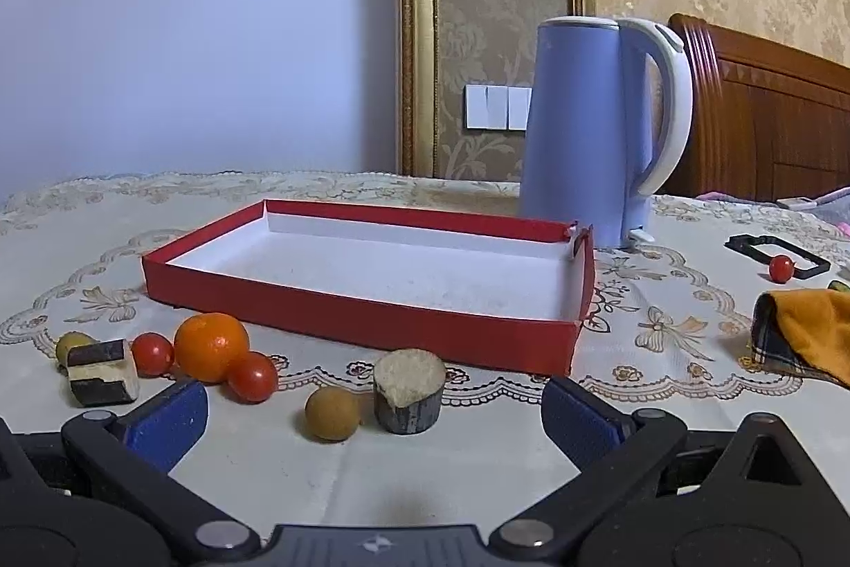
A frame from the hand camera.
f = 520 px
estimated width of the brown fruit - 3 cm
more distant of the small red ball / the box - the small red ball
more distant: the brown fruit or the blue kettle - the blue kettle
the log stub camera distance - 23 cm
